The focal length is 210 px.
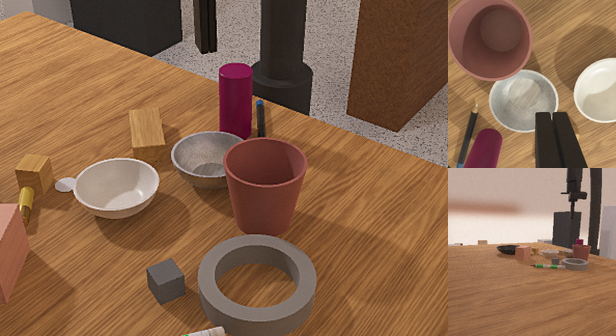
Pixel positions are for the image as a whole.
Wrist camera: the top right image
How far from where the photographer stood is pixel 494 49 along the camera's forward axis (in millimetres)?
272

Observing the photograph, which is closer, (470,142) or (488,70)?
(488,70)

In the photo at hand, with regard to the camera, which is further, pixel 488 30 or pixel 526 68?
pixel 526 68

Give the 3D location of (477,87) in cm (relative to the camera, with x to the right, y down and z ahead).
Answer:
(-7.7, 0.5, 29.6)

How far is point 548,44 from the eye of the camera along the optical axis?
27.3 centimetres

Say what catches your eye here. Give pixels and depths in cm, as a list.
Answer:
- bowl (522, 100): 29.8 cm
- cylinder (485, 150): 27.2 cm
- pencil (467, 137): 31.4 cm
- cup (489, 38): 26.7 cm

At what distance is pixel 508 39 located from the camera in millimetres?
268

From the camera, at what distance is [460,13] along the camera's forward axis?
0.197 meters

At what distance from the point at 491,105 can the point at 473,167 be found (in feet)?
0.246

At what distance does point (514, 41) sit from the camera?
0.268m

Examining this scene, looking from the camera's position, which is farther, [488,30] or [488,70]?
[488,30]

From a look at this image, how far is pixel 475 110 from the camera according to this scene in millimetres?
299

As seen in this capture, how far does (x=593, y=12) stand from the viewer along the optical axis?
0.258 meters

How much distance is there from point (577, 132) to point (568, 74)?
85 mm

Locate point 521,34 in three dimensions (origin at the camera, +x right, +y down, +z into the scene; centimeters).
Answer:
(-1.3, -6.2, 26.2)

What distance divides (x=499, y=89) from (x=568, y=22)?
4.91 inches

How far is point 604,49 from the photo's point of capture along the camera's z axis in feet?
0.901
